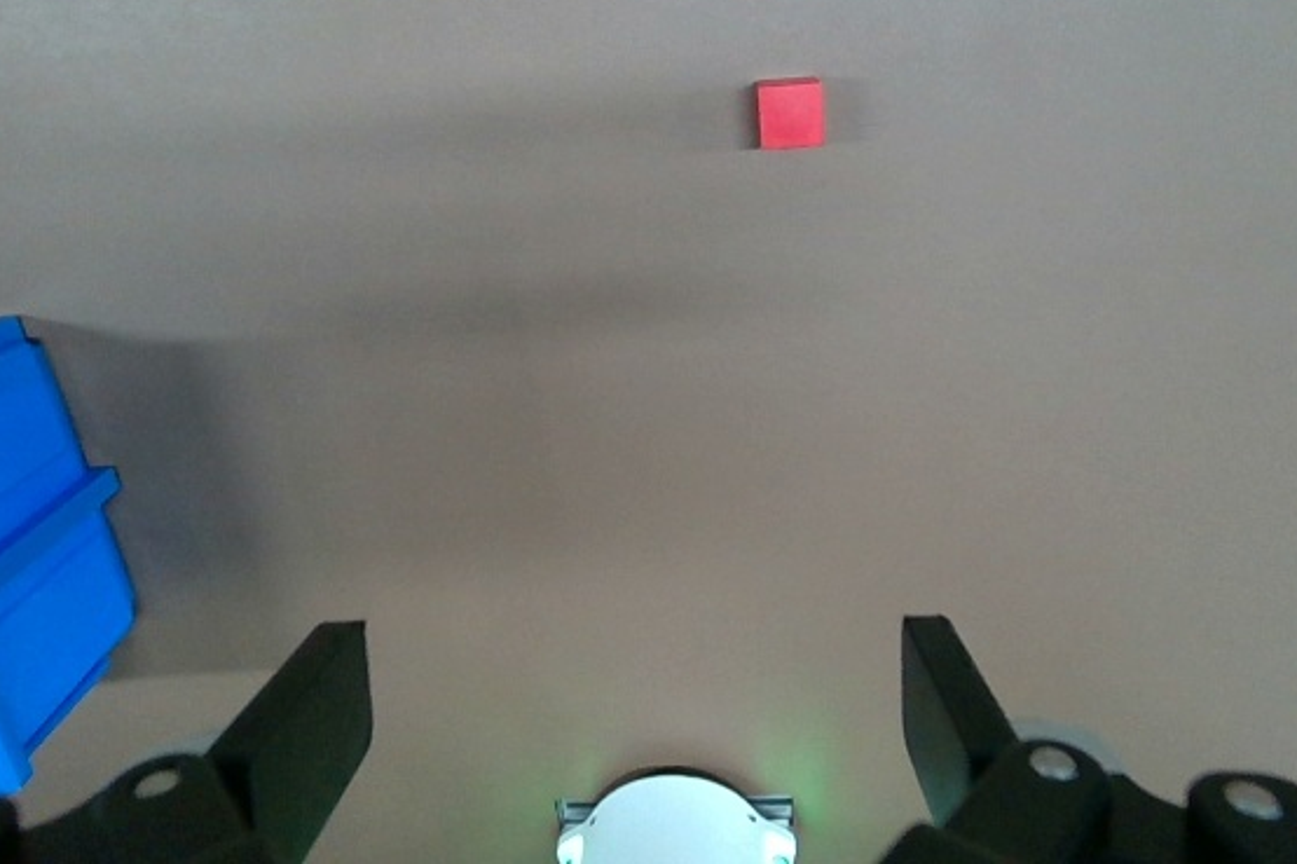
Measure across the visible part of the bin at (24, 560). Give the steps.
Physical size ≈ 25.0 cm
Opposite edges: (38, 343), (38, 745)
Size in pixels = 745 - 343 = 402 px
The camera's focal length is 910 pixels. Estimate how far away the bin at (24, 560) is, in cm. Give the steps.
Distance = focal length * physical size / size in pixels = 910 * 25.0 / 402 = 56.6 cm
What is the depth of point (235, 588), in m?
0.657
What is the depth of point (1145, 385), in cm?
58.3
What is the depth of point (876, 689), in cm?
67.0
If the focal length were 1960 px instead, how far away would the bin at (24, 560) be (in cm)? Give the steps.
Distance = focal length * physical size / size in pixels = 1960 * 25.0 / 402 = 121.9 cm
